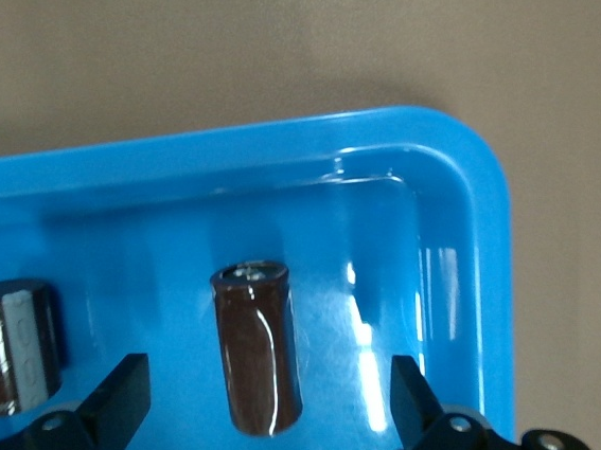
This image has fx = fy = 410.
Query: how much behind the spot at (72, 176) is the spot at (194, 229)
Result: Approximately 3.3 cm
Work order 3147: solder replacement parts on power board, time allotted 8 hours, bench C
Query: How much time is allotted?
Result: 8 hours
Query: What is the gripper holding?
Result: nothing
Query: I'm checking: the spot at (19, 366) further than 10 cm from the camera?
Result: Yes
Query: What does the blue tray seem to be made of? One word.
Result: plastic
Query: At what distance from the camera does the brown capacitor @ (258, 347) appear?
Result: Approximately 14.8 cm
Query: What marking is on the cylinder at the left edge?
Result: a pale grey stripe
